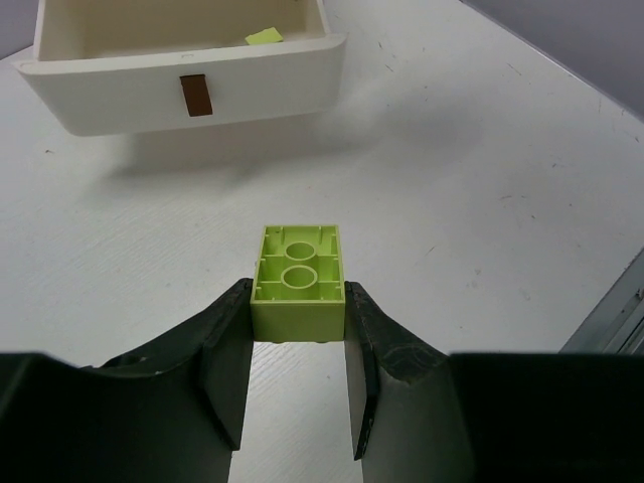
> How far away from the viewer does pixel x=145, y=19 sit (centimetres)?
38.7 cm
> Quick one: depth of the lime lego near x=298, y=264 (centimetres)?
14.7 cm
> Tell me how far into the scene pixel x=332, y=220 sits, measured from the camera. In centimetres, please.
42.9 cm
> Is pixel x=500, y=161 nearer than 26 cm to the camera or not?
no
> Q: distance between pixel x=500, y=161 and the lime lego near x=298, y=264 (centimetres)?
41.1 cm
